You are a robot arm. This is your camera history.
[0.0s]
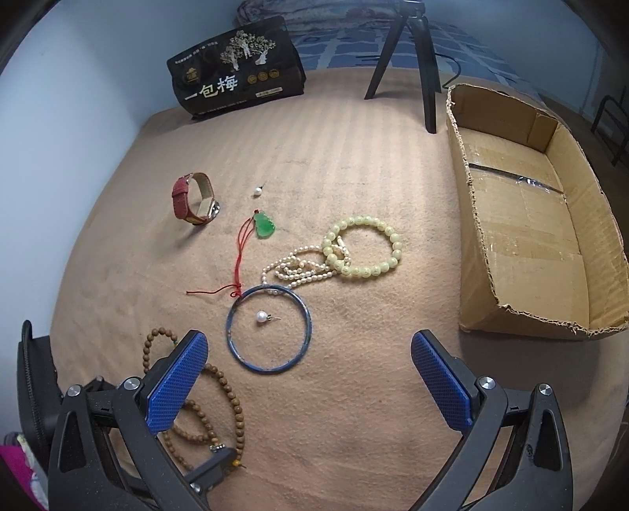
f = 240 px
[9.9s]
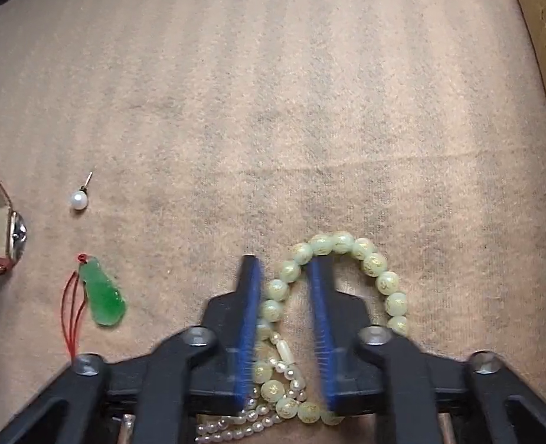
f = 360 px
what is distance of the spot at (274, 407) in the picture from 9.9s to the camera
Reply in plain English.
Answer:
The depth at the spot at (274, 407) in the picture from 9.9s is 0.114 m.
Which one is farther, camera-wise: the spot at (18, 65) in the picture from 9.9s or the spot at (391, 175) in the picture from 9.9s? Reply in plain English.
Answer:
Of the spot at (18, 65) in the picture from 9.9s and the spot at (391, 175) in the picture from 9.9s, the more distant from the viewpoint is the spot at (18, 65) in the picture from 9.9s.
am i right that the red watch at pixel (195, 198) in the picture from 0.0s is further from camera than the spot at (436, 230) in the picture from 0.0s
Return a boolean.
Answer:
True
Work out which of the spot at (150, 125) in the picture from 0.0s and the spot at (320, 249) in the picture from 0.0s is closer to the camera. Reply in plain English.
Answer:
Comparing the spot at (150, 125) in the picture from 0.0s and the spot at (320, 249) in the picture from 0.0s, the smaller distance from the camera belongs to the spot at (320, 249) in the picture from 0.0s.
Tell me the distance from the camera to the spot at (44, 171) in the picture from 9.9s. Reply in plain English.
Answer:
The spot at (44, 171) in the picture from 9.9s is at a depth of 0.167 m.
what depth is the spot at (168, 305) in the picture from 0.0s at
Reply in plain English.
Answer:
The range from the camera to the spot at (168, 305) in the picture from 0.0s is 0.214 m.
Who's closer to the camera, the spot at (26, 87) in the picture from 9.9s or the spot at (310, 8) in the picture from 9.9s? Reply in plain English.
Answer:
In the depth comparison of the spot at (26, 87) in the picture from 9.9s and the spot at (310, 8) in the picture from 9.9s, the closer one is the spot at (310, 8) in the picture from 9.9s.
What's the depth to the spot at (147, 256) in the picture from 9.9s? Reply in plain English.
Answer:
The spot at (147, 256) in the picture from 9.9s appears at a camera distance of 0.140 m.
